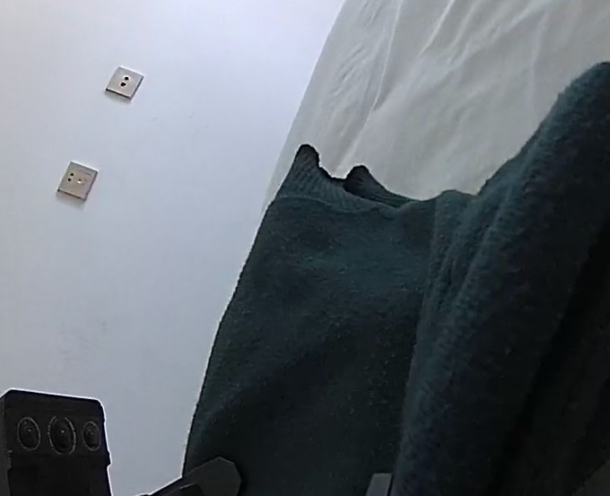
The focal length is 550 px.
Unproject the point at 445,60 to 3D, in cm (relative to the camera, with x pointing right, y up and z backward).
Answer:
(10.2, 15.1, -41.0)

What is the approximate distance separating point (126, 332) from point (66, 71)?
70.8 centimetres

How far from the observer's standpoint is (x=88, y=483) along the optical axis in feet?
0.906

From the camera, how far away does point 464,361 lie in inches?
3.29

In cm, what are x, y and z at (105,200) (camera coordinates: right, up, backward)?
(-48.9, 12.7, -127.7)

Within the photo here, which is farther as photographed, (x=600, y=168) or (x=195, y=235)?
(x=195, y=235)

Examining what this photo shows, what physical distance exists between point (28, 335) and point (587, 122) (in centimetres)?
124.9

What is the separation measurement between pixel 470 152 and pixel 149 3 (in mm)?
1465

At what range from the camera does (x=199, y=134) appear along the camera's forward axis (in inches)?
55.85

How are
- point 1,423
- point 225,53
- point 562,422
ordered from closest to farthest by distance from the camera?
point 562,422
point 1,423
point 225,53

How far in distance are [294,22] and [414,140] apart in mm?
1422

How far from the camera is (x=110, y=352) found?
1.178 metres

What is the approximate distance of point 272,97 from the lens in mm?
1536

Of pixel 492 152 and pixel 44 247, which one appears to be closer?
pixel 492 152

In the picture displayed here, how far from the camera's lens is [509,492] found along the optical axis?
8.0cm

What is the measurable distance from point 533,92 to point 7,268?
1195 mm

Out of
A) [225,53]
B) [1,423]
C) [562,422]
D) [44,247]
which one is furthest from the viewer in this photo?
[225,53]

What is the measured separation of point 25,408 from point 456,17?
1.391 feet

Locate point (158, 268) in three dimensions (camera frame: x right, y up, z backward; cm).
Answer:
(-35.0, -3.8, -127.5)

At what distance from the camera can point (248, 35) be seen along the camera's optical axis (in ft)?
5.172

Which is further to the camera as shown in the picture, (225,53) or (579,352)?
(225,53)

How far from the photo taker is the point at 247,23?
1.589 meters

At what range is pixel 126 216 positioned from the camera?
128.5 cm
